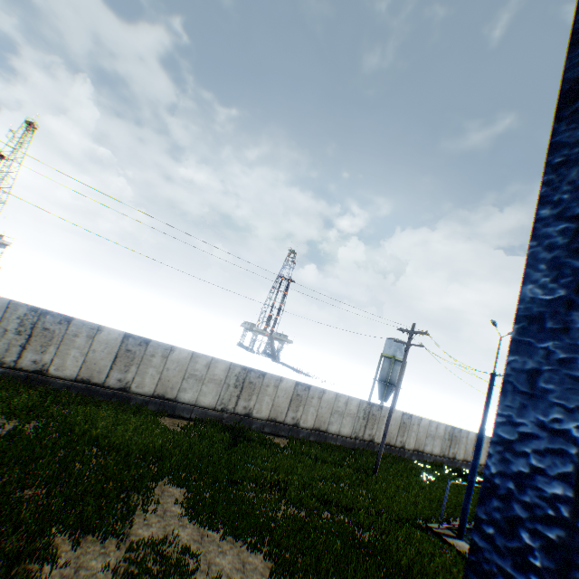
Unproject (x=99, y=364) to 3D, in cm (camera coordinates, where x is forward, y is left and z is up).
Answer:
(1480, 969, -381)

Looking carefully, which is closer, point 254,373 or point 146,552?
point 146,552

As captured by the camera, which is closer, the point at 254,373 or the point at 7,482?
the point at 7,482

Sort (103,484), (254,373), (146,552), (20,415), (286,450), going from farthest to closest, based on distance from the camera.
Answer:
(254,373), (286,450), (20,415), (103,484), (146,552)

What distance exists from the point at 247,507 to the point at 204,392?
7897mm

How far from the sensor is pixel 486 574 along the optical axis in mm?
608

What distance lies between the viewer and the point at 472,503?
18297mm

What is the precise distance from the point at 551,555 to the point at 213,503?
38.6ft

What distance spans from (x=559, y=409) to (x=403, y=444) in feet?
94.2

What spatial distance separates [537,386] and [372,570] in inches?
477

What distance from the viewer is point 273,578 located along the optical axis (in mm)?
7727

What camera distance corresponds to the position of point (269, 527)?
9430 millimetres

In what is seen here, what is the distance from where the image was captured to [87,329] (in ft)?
47.8

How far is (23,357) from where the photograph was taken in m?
13.4

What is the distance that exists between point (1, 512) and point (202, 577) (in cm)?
507

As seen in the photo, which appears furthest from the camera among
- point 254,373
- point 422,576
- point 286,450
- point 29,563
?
point 254,373

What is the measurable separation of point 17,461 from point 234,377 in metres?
10.5

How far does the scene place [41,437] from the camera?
9.89m

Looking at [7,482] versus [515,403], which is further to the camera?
[7,482]

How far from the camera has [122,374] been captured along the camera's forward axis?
600 inches

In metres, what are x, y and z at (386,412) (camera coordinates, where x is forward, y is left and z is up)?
(23.72, -7.97, -10.04)

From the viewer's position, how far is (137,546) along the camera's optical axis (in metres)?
7.21

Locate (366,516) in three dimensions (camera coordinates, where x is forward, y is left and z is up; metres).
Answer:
(11.88, -3.17, -9.30)
